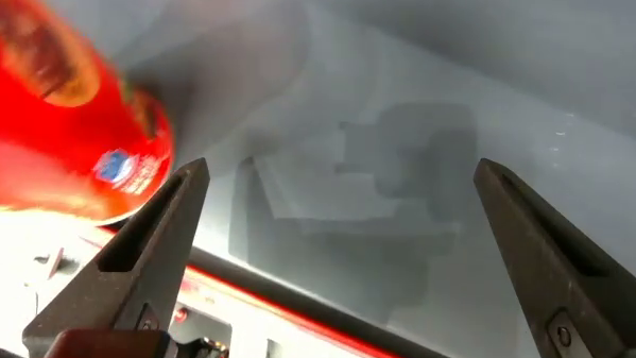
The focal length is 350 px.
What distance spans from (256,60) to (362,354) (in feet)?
0.50

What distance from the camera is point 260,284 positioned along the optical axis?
16.4cm

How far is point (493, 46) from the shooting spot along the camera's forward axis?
190 millimetres

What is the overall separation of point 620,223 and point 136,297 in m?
0.22

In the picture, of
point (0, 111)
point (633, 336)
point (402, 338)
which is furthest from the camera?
point (402, 338)

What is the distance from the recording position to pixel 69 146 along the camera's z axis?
4.26 inches

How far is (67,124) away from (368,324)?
143 millimetres

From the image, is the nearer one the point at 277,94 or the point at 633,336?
the point at 633,336

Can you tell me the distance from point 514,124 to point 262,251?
0.14 m

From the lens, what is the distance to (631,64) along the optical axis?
0.20m

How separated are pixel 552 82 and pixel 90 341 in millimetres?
226

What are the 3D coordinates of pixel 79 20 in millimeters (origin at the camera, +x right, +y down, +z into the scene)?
(-122, -81, 175)

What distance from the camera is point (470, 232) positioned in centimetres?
17.1

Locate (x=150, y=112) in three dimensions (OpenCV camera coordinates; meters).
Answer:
(-0.076, -0.030, 0.155)

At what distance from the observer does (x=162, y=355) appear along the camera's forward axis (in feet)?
0.20

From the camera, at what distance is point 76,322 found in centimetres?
6.4

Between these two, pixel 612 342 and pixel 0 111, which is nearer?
pixel 612 342

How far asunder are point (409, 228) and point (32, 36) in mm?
156

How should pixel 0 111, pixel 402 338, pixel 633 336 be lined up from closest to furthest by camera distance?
pixel 633 336 < pixel 0 111 < pixel 402 338

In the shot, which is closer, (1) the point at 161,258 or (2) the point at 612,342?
(2) the point at 612,342

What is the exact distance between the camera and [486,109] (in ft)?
0.60

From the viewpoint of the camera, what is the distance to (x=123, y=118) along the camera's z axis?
0.13 metres

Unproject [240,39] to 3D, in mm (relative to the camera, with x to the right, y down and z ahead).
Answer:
(-40, -72, 179)
